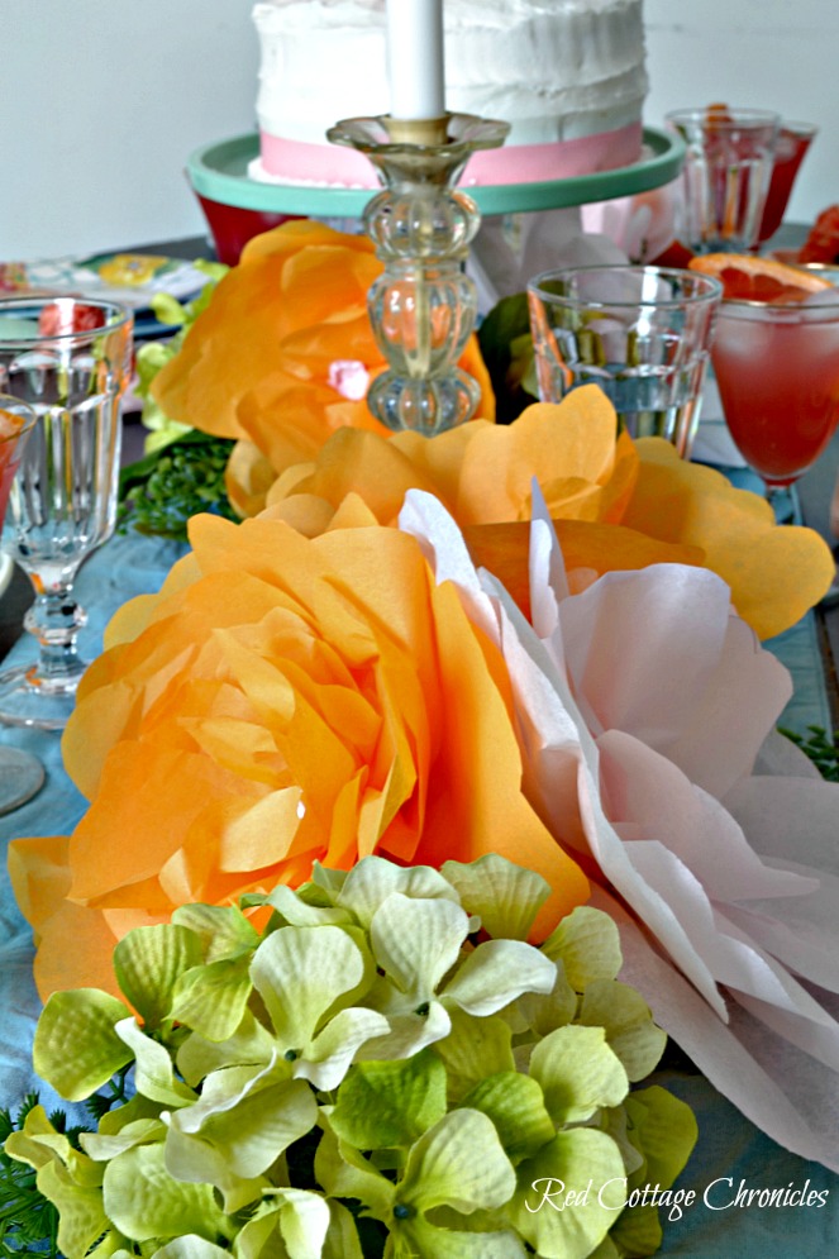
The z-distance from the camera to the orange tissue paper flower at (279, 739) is 69.0 centimetres.
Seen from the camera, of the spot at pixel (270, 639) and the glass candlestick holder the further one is the glass candlestick holder.
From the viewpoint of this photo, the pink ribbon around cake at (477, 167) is 108.9 centimetres away.
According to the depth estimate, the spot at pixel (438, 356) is 97.1 centimetres from the camera.
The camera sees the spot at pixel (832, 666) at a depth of 95.3 centimetres.
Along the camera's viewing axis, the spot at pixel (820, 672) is 94.2 centimetres out.
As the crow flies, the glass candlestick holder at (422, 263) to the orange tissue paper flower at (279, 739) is 34.0 centimetres.
